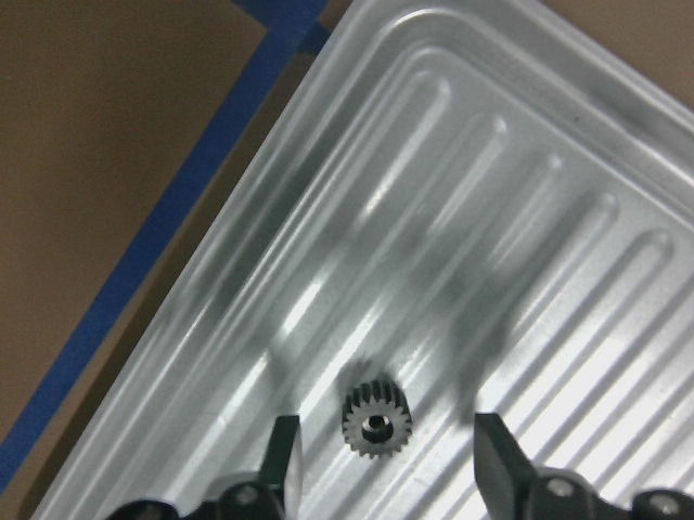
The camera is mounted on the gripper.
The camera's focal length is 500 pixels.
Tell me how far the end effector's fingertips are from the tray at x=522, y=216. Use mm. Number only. 81
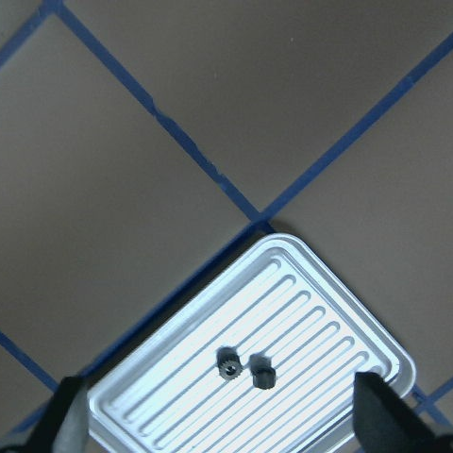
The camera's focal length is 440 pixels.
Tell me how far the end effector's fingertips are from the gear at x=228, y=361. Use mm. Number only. 236
